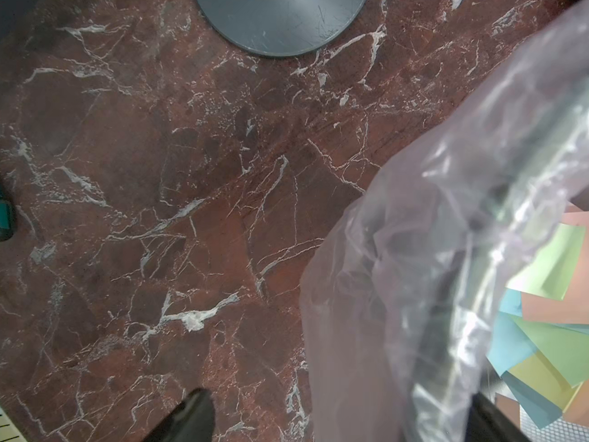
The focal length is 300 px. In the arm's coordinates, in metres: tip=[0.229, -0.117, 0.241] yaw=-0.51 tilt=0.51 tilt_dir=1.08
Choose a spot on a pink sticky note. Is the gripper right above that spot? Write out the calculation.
Pink sticky note: pixel (585, 307)
Where the gripper would land: (336, 286)
Offset right in the image ≈ 0.166 m
Offset up in the image ≈ 0.005 m (measured parallel to the ground, though from here the point appears below the landing spot)
Image right, in the arm's axes = (cos(yaw), sin(yaw)) = (cos(-0.51), sin(-0.51)) = (0.873, -0.488)
Image up, in the arm's axes = (-sin(yaw), cos(yaw)) = (0.488, 0.873)
Move = offset right × image right + offset up × image up = 0.166 × (0.873, -0.488) + 0.005 × (0.488, 0.873) = (0.147, -0.077) m
Goal = tip + move = (0.229, -0.117) + (0.147, -0.077) = (0.376, -0.194) m
Distance to move = √(0.147² + (-0.077)²) = 0.166 m
Lined up (within 0.02 m)? 0.166 ≥ 0.02, so no
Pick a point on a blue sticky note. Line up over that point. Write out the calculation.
Blue sticky note: pixel (513, 346)
Where the gripper would land: (336, 286)
Offset right in the image ≈ 0.135 m
Offset up in the image ≈ -0.030 m
Image right, in the arm's axes = (cos(yaw), sin(yaw)) = (cos(-0.51), sin(-0.51)) = (0.873, -0.488)
Image up, in the arm's axes = (-sin(yaw), cos(yaw)) = (0.488, 0.873)
Move = offset right × image right + offset up × image up = 0.135 × (0.873, -0.488) + (-0.030) × (0.488, 0.873) = (0.103, -0.092) m
Goal = tip + move = (0.229, -0.117) + (0.103, -0.092) = (0.332, -0.209) m
Distance to move = √(0.103² + (-0.092)²) = 0.138 m
Lined up already (within 0.02 m)? 0.138 ≥ 0.02, so no
